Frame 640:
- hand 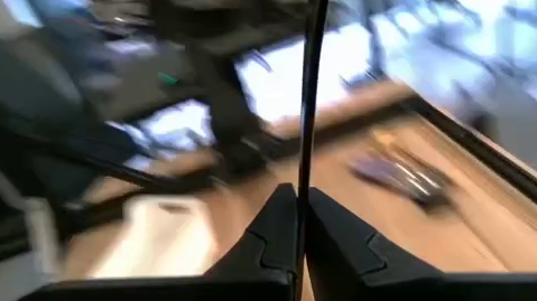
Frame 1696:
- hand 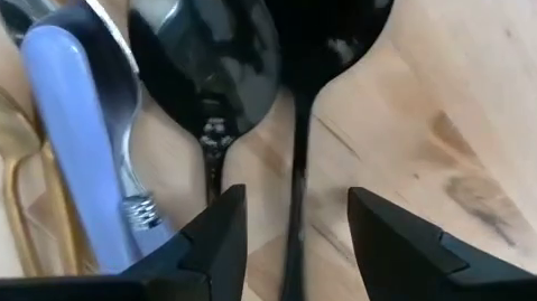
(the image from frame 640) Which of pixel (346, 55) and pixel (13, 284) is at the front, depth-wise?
Comparing pixel (346, 55) and pixel (13, 284), the smaller distance from the camera belongs to pixel (13, 284).

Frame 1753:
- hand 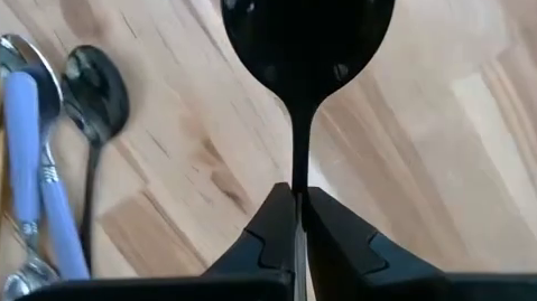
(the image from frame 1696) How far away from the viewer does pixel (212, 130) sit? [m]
Relative to the camera, pixel (212, 130) sits at a depth of 0.11m.

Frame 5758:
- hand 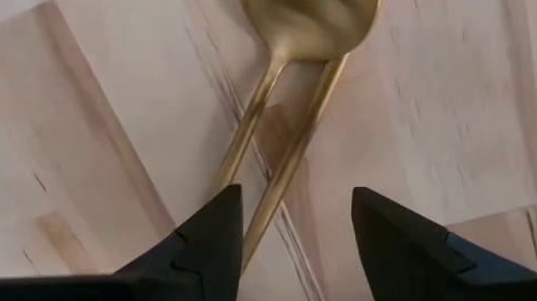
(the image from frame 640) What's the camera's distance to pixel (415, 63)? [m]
Relative to the camera, pixel (415, 63) sits at a depth of 2.87m.

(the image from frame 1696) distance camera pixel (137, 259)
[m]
From the lens, pixel (137, 259) is about 0.12m away.

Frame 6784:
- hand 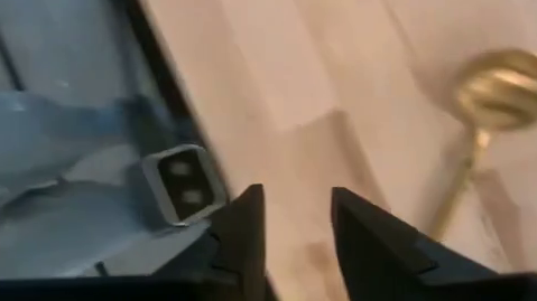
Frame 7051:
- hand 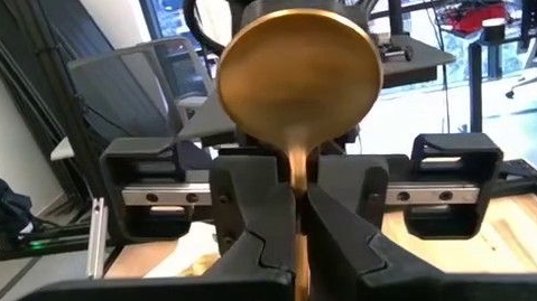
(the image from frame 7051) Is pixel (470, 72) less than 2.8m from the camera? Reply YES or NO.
YES

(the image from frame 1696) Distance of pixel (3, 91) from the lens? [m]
The distance from the camera to pixel (3, 91) is 0.11m.

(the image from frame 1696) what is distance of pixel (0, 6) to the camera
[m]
From the look of it, pixel (0, 6) is 0.10m from the camera.

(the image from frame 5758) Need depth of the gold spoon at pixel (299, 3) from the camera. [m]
Looking through the camera, the gold spoon at pixel (299, 3) is about 0.10m away.

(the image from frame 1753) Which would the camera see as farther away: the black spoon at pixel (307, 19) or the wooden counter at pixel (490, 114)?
Of the black spoon at pixel (307, 19) and the wooden counter at pixel (490, 114), the one with the larger depth is the wooden counter.

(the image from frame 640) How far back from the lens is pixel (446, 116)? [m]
The estimated depth of pixel (446, 116) from the camera is 0.66m.

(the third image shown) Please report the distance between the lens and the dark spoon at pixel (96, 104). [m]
The range from the camera to the dark spoon at pixel (96, 104) is 0.21m.

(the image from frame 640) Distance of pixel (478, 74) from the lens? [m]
From the look of it, pixel (478, 74) is 2.47m from the camera.

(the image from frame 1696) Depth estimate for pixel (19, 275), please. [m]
The estimated depth of pixel (19, 275) from the camera is 0.15m.

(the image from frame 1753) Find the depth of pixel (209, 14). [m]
The estimated depth of pixel (209, 14) from the camera is 0.20m.

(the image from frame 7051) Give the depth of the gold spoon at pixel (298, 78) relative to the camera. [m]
The gold spoon at pixel (298, 78) appears at a camera distance of 0.09m.

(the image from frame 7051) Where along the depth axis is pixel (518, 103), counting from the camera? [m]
Looking through the camera, pixel (518, 103) is about 2.90m away.

